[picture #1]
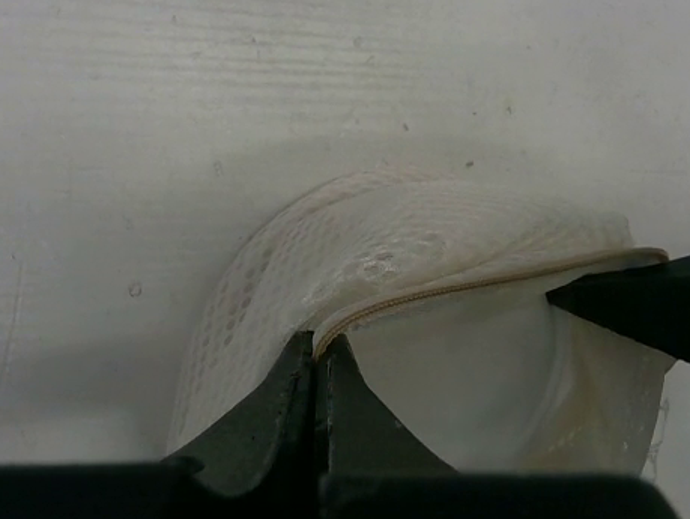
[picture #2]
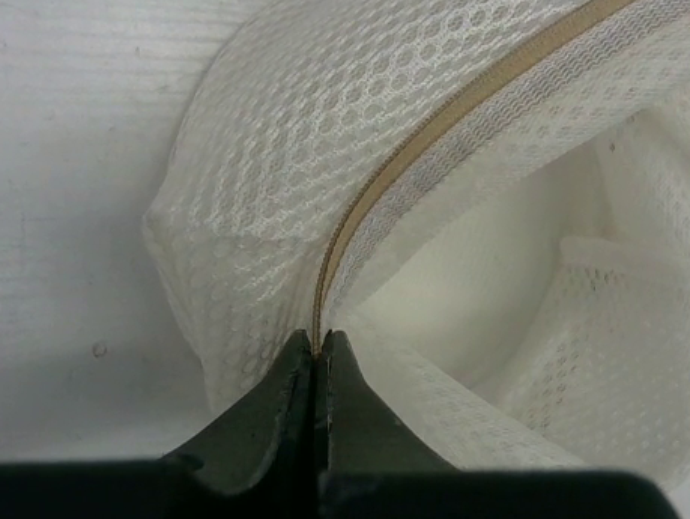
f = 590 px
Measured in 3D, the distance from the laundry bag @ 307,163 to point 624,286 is twelve centimetres.
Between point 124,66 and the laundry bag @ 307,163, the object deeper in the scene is point 124,66.
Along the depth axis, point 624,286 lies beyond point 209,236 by five centimetres.
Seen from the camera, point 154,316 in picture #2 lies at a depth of seventeen centimetres.
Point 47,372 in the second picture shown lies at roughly sixteen centimetres from the camera.
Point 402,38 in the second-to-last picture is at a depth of twenty-one centimetres.
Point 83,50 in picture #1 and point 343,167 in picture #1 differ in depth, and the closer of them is point 83,50 in picture #1.
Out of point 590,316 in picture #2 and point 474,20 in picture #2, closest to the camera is point 474,20 in picture #2.
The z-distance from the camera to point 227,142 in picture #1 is nineteen centimetres.
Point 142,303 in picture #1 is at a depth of nineteen centimetres.
